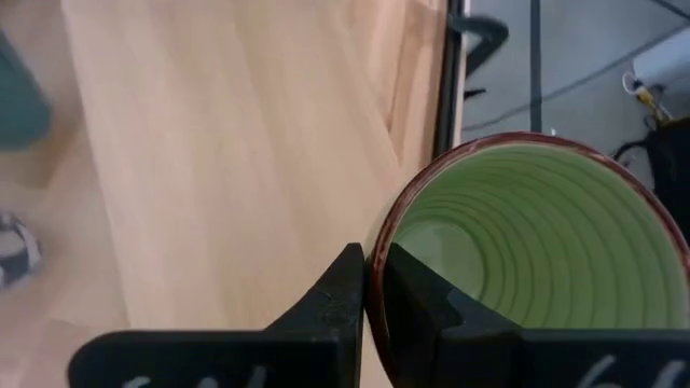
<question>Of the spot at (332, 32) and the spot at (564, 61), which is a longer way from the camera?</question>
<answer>spot at (564, 61)</answer>
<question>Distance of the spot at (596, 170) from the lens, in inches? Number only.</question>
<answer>4.2</answer>
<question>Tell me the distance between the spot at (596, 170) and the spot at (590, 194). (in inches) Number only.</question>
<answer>0.4</answer>
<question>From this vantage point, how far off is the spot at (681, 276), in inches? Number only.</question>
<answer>4.1</answer>
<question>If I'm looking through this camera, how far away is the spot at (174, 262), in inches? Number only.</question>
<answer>8.2</answer>
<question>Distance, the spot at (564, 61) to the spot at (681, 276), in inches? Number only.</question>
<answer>97.3</answer>
